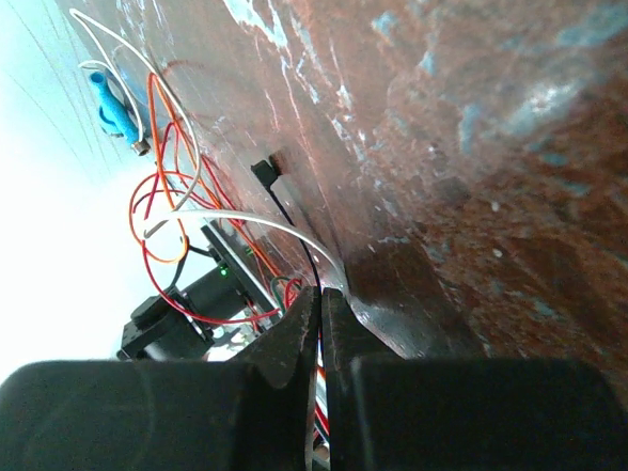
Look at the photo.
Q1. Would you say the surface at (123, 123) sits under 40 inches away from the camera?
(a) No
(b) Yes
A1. (b)

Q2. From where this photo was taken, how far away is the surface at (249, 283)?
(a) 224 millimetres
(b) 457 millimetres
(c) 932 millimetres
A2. (b)

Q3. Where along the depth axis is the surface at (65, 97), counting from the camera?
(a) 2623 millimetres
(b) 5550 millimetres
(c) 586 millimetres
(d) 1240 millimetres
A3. (c)

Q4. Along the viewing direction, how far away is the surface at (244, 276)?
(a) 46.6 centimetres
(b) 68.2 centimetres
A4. (a)

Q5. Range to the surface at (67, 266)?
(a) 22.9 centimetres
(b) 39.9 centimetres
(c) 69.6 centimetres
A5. (c)

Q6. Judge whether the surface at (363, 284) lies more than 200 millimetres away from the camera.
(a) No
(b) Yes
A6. (a)

